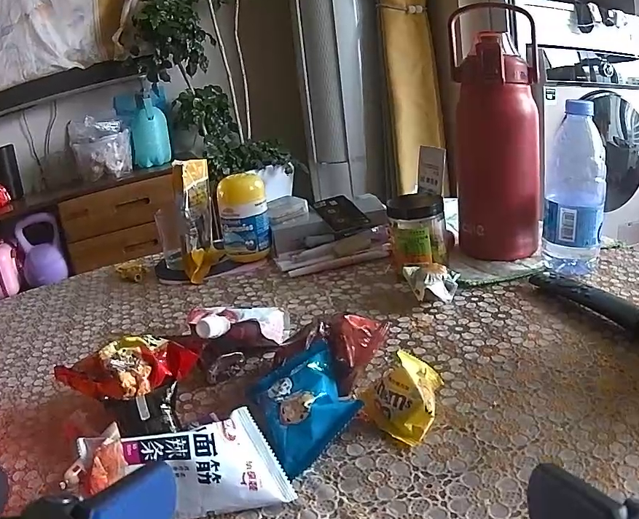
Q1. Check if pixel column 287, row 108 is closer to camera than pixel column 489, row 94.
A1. Nope

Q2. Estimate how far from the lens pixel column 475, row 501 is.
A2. 27.1 cm

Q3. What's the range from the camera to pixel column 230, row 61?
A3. 182.2 cm

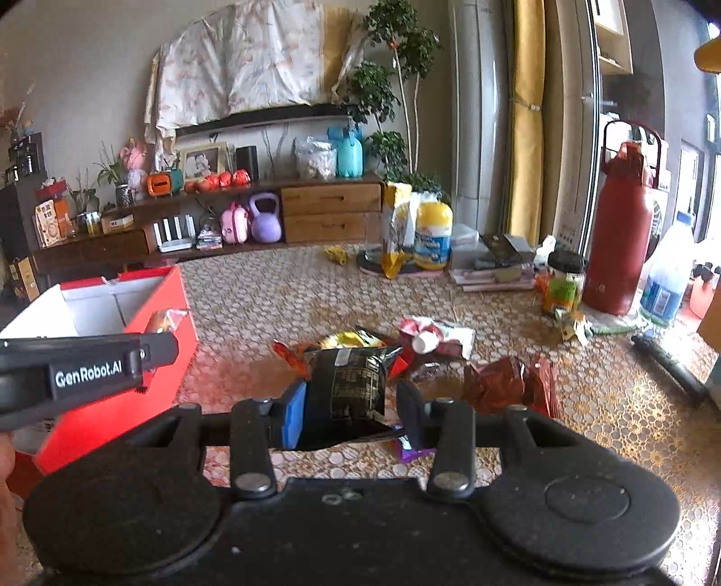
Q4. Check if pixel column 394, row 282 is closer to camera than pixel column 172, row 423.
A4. Nope

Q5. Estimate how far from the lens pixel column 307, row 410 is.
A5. 12.5 cm

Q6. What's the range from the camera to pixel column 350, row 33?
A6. 133.8 cm

